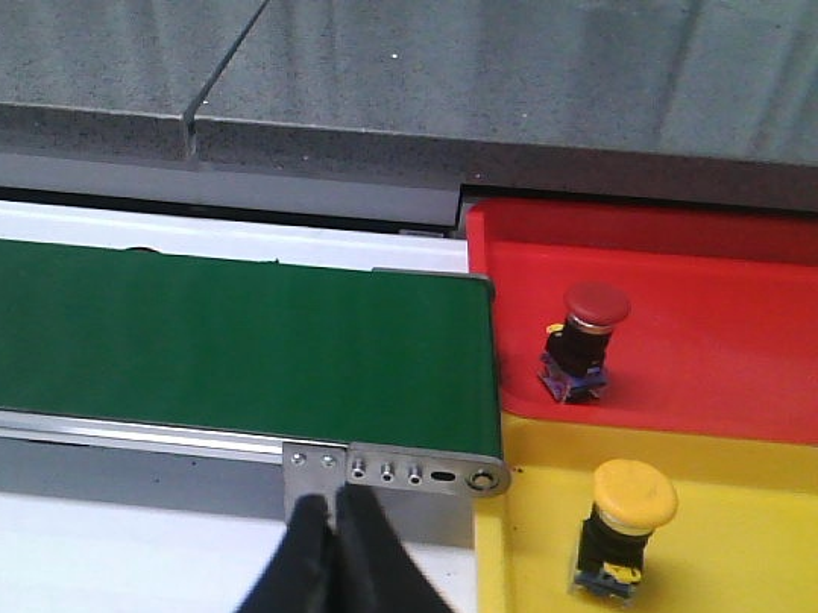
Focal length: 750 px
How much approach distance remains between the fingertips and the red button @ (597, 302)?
The red button @ (597, 302) is 32.9 cm ahead.
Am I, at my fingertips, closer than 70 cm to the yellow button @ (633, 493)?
Yes.
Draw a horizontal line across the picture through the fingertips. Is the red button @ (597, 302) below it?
No.
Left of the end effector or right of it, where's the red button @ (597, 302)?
Looks like right.
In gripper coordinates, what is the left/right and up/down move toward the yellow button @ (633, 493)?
Move the gripper 13.4 cm to the right and 11.2 cm down.
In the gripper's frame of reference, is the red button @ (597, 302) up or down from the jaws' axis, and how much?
In the gripper's frame, the vertical correction needed to align with the red button @ (597, 302) is 6.1 cm down.
